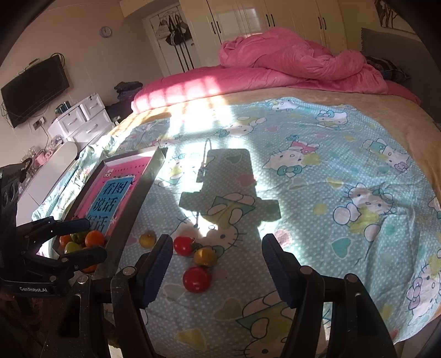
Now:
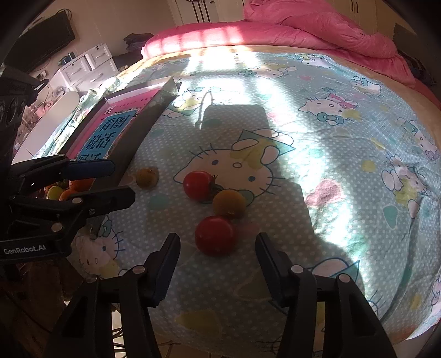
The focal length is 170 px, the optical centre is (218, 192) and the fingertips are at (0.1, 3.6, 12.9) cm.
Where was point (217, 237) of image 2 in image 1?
[196, 280]
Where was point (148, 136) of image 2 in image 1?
[144, 203]
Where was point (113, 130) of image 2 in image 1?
[115, 196]
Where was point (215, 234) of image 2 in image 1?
[195, 278]
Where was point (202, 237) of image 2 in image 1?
[187, 281]
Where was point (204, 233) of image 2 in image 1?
[188, 278]
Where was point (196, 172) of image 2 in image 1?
[182, 236]
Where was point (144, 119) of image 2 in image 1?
[140, 188]
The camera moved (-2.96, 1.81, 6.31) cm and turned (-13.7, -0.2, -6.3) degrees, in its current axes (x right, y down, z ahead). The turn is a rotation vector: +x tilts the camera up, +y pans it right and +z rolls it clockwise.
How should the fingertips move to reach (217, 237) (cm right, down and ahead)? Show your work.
In image 1: (196, 280)
Lens distortion: too large to triangulate
Depth ≈ 11.2 cm
Right of the camera = (x - centre x) · depth / focal length = (217 - 218) · 11.2 / 170 = -0.1 cm
Down from the camera = (y - centre y) · depth / focal length = (237 - 192) · 11.2 / 170 = 3.0 cm
From the fingertips = (right, down, depth) - fingertips = (-0.1, 3.0, 11.2) - (0.1, 3.6, 12.9) = (-0.2, -0.6, -1.7) cm
Would the fingertips close on that exact spot? maybe
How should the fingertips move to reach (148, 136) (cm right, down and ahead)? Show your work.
In image 1: (144, 203)
Lens distortion: too large to triangulate
Depth ≈ 22.0 cm
Right of the camera ≈ -10.2 cm
Down from the camera ≈ -8.2 cm
From the fingertips = (right, down, depth) - fingertips = (-10.2, -8.2, 22.0) - (0.1, 3.6, 12.9) = (-10.3, -11.8, 9.1) cm
Would the fingertips close on that exact spot? no
